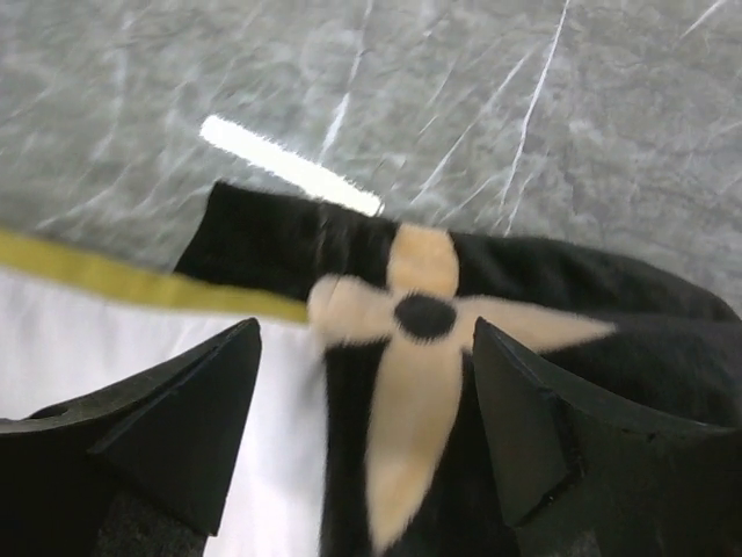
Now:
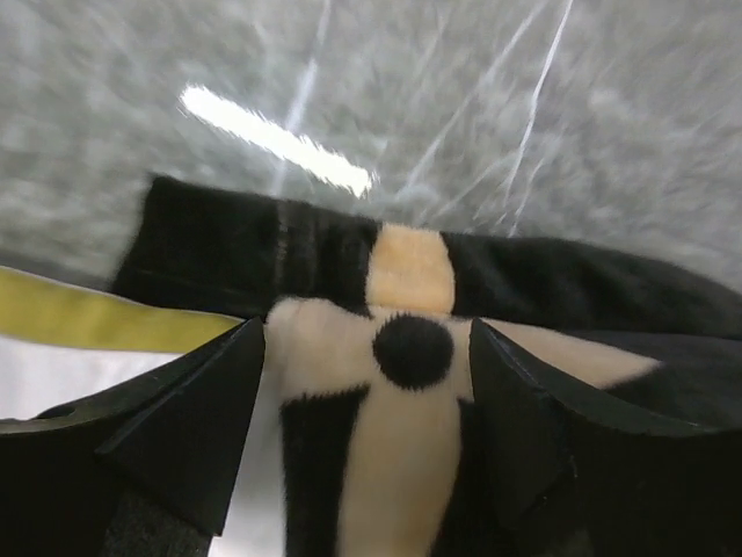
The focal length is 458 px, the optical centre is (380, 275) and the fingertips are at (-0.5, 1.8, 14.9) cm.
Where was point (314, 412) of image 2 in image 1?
[348, 356]
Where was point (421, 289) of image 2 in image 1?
[432, 274]
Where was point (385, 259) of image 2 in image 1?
[403, 250]
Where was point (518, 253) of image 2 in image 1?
[511, 249]
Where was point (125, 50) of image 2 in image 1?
[196, 83]
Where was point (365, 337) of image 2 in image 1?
[387, 305]
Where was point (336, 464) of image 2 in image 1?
[366, 391]
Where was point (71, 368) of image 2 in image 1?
[155, 328]
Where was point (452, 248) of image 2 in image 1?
[457, 244]
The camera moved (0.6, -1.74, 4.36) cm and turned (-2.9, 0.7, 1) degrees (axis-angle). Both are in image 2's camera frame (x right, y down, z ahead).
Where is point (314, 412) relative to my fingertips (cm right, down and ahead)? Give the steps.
In image 1: (348, 356)
Lens distortion: small
With the camera's turn undone = (348, 356) rotated by (2.9, -0.7, -1) degrees = (344, 333)
Parallax in y = 333 − 412 = -79 px
Pixels from centre = 333 − 275 = 58 px
Depth = (focal length × move down − pixels from centre × move ahead) / parallax = (458 × (-1.74) − 58 × 4.36) / (-79) = (-796.92 − 252.88) / (-79) = -1049.8 / (-79) = 13.3 cm
Right of the camera = (x − centre x) × depth / focal length = (314 − 380) × 13.3 / 458 = -1.9 cm
Down from the camera = (y − centre y) × depth / focal length = (412 − 275) × 13.3 / 458 = 4.0 cm
Offset = (right, down, depth) − fingertips = (-1.9, 4.0, 13.3) − (-0.5, 1.8, 14.9) = (-1.4, 2.2, -1.6) cm
Is that point where the fingertips would close? maybe
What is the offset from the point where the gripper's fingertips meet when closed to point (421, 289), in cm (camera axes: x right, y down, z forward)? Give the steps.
In image 1: (432, 274)
Lens distortion: small
With the camera's turn undone = (432, 274) rotated by (2.9, -0.7, -1) degrees = (426, 250)
Parallax in y = 250 − 289 = -39 px
Pixels from centre = 250 − 275 = -25 px
Depth = (focal length × move down − pixels from centre × move ahead) / parallax = (458 × (-1.74) − (-25) × 4.36) / (-39) = (-796.92 − (-109)) / (-39) = -687.92 / (-39) = 17.6 cm
Right of the camera = (x − centre x) × depth / focal length = (421 − 380) × 17.6 / 458 = 1.6 cm
Down from the camera = (y − centre y) × depth / focal length = (289 − 275) × 17.6 / 458 = 0.5 cm
Offset = (right, down, depth) − fingertips = (1.6, 0.5, 17.6) − (-0.5, 1.8, 14.9) = (2.1, -1.3, 2.7) cm
Is that point where the fingertips would close? no
